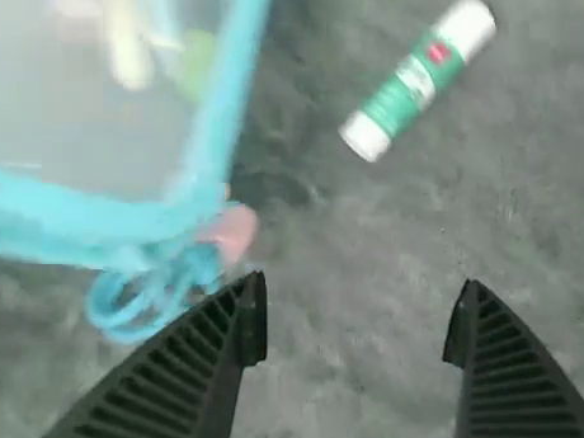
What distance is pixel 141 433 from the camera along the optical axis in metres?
0.086

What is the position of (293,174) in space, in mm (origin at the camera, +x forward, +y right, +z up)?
(267, 1, 21)

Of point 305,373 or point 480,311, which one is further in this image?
point 305,373

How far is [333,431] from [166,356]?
0.601ft

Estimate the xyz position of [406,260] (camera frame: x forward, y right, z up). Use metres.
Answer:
(0.266, 0.054, -0.020)

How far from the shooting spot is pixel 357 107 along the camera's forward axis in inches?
10.52

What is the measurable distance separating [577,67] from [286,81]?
139mm

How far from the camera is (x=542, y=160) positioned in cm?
26.5

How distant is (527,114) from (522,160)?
2.2 cm

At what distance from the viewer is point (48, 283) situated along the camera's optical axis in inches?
10.57

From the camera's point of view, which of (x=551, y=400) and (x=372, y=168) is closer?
(x=551, y=400)

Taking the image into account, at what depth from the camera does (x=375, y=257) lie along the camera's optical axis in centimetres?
26.6

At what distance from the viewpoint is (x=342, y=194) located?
26.7cm

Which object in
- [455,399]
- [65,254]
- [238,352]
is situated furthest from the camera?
[455,399]

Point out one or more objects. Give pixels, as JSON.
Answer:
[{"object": "pouch", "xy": [53, 65]}]

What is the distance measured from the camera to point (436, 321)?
26.5 centimetres

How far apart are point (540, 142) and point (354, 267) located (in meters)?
0.106

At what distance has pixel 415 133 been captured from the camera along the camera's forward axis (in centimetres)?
26.7
